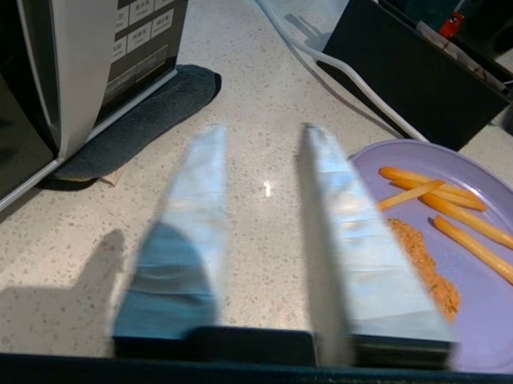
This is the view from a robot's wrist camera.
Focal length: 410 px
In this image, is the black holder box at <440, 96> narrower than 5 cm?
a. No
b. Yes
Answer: a.
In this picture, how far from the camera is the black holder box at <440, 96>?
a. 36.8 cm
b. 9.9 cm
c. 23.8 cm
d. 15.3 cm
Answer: a.
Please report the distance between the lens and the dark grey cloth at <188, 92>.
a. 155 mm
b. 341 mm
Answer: b.
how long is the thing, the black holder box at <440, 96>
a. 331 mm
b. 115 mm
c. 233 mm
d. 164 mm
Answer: d.
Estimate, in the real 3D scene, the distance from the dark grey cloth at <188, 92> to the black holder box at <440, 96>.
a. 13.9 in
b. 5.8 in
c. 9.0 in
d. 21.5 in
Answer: c.
